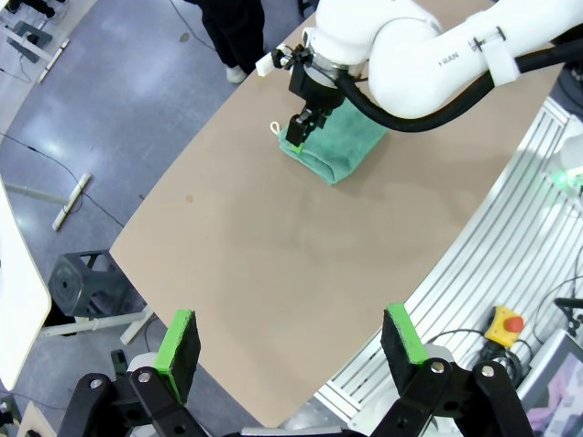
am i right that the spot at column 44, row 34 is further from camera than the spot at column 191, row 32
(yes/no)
yes
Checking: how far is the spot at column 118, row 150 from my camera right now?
Estimated at 1.91 meters.
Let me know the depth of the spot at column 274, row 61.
0.51 meters.
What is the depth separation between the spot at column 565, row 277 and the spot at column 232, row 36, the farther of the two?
0.58 meters more distance.
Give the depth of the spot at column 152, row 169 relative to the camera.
Around 1.82 meters.
